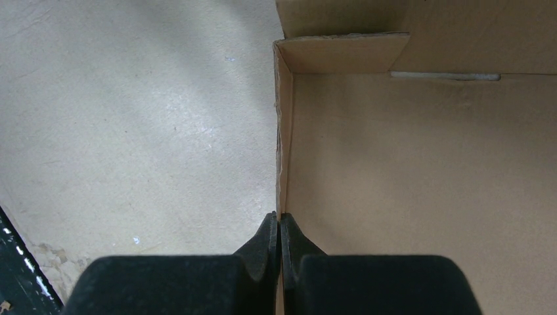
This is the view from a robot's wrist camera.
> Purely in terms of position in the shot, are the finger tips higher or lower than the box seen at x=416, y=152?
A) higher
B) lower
B) lower
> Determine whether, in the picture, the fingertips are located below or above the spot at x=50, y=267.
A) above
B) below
A) above
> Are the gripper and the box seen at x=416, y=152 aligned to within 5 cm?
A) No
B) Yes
A) No
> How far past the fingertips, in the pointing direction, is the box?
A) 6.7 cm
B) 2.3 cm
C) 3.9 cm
C) 3.9 cm
